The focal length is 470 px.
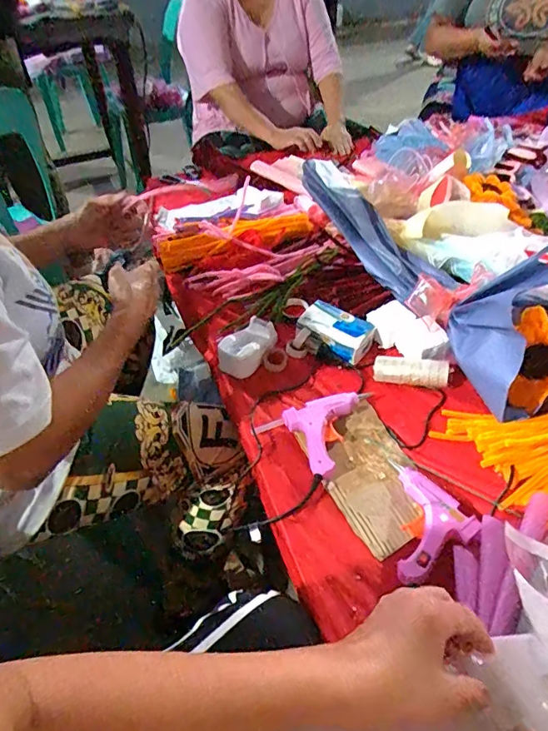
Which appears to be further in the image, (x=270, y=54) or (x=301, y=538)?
(x=270, y=54)

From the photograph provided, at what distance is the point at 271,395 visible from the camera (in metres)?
0.660

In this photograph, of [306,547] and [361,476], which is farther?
[361,476]

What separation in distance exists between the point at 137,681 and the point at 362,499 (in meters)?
0.315

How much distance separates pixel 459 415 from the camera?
1.960 ft

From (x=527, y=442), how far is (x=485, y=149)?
0.754 metres

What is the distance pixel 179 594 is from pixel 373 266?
0.609m

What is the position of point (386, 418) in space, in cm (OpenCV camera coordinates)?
(15.1, 7.1, 63.3)

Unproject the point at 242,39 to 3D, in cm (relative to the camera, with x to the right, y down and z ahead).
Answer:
(-8.4, -87.6, 126.1)

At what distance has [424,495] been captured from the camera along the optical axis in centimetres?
52.8

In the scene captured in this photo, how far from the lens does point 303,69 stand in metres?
1.420

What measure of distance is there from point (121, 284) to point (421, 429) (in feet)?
1.441

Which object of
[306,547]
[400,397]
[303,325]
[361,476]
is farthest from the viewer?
[303,325]

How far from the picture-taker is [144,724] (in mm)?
290

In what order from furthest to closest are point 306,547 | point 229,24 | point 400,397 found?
point 229,24
point 400,397
point 306,547

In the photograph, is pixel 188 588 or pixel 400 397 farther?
pixel 188 588

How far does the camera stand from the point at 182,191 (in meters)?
1.154

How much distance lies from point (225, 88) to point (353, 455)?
1.223 meters

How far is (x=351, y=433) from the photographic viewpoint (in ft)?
2.002

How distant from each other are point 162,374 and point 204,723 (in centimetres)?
114.0

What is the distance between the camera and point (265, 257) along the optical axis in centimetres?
86.9

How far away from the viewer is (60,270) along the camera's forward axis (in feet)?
3.059

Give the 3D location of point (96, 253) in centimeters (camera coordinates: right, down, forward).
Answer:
(-34.1, -21.5, 90.1)
